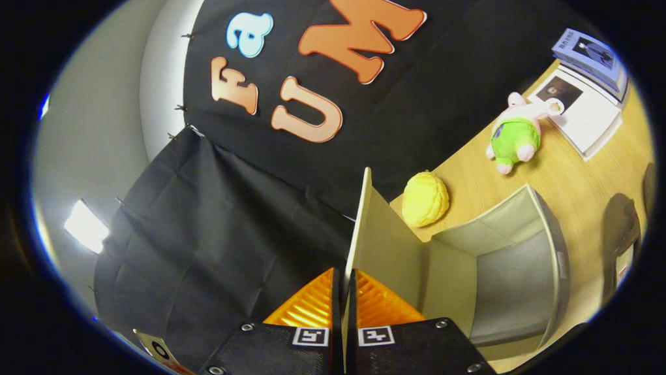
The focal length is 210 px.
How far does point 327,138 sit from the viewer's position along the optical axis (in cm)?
87.2

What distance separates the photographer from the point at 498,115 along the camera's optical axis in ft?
1.736

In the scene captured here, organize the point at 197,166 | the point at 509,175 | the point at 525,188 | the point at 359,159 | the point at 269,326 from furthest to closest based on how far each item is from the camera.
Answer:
the point at 197,166 > the point at 359,159 > the point at 509,175 > the point at 525,188 > the point at 269,326

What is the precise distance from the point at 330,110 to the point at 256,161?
60.0 centimetres

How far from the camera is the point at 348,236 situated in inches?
43.47

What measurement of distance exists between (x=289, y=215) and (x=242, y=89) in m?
0.732

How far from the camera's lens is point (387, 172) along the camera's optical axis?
2.998 ft

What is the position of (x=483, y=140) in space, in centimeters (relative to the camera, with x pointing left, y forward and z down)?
(-49.1, 56.2, -17.3)

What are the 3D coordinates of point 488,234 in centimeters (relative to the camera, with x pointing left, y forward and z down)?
(-25.0, 27.1, 9.1)

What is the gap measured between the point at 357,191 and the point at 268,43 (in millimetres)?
869

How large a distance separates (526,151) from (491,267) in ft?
0.876

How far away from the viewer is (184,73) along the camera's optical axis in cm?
79.9

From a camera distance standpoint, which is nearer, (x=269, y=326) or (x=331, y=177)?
(x=269, y=326)

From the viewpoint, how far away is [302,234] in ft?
3.454

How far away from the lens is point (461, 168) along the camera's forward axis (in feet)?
2.033

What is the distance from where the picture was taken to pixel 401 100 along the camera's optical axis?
2.098 ft

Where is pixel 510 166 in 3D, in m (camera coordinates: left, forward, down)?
(-0.399, 0.359, -0.051)

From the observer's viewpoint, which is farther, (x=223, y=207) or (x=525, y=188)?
(x=223, y=207)

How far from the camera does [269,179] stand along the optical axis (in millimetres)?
1117

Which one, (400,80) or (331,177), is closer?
(400,80)

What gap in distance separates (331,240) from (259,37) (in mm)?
1109

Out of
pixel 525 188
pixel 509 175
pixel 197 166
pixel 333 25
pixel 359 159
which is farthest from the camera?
pixel 197 166

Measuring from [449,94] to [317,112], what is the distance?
0.495m
